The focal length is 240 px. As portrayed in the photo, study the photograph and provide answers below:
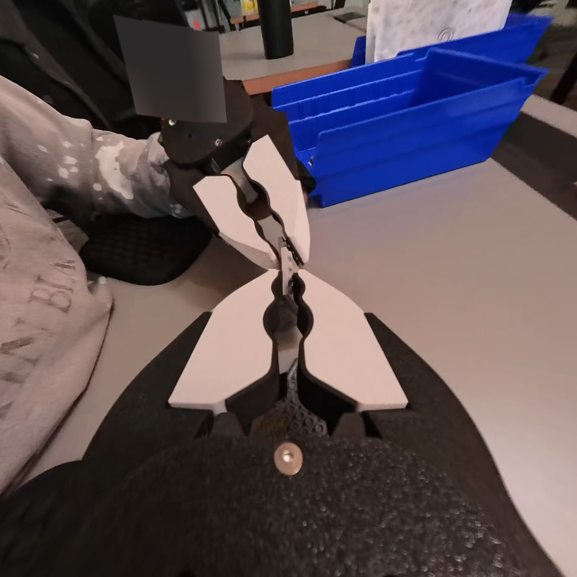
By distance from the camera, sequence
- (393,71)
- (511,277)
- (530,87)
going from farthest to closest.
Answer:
1. (393,71)
2. (530,87)
3. (511,277)

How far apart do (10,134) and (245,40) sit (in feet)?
3.939

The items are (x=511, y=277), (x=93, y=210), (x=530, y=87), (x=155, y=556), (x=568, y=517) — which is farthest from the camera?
(x=93, y=210)

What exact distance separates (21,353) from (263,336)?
21.7 centimetres

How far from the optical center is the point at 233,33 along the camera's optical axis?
1.261 m

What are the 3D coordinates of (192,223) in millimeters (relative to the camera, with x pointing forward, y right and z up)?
(334, -132, 89)

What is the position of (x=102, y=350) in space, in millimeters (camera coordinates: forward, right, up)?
(247, -190, -63)

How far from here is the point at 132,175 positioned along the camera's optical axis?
1.018ft

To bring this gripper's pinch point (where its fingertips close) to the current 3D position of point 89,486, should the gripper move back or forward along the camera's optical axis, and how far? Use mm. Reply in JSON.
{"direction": "back", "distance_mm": 95}

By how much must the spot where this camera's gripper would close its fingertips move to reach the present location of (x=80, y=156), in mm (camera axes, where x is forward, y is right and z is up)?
(173, -272, 165)

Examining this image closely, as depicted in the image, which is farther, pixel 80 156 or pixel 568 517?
pixel 80 156

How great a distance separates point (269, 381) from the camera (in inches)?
2.76

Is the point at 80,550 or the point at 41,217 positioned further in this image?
the point at 41,217

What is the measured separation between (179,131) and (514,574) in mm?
240

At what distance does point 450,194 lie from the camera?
1.067 feet

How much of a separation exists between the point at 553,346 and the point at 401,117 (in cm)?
26.1

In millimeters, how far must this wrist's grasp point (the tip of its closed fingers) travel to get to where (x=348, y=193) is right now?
242

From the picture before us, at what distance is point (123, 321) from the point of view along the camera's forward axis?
265 mm

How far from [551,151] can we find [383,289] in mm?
368

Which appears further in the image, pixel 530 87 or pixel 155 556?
pixel 530 87

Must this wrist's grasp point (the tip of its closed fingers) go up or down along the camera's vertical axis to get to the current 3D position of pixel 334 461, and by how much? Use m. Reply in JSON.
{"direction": "down", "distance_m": 0.044}

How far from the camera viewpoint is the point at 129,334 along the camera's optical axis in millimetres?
254

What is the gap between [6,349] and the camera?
0.567 feet

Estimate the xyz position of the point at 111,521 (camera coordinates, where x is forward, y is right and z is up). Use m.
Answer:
(0.041, -0.030, -0.040)

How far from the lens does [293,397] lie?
19.2 centimetres

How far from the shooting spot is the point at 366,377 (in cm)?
7.0

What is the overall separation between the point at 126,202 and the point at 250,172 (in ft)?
0.872
